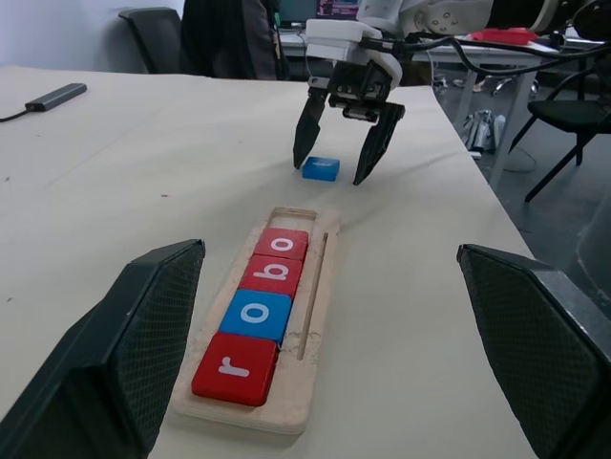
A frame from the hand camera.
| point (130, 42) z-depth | 1151 mm. |
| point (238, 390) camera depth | 147 mm. |
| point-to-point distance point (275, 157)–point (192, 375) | 254 mm. |
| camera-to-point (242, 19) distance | 1172 mm. |
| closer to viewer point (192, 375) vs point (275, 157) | Point (192, 375). |
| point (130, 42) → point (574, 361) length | 1379 mm. |
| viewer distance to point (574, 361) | 61 mm. |
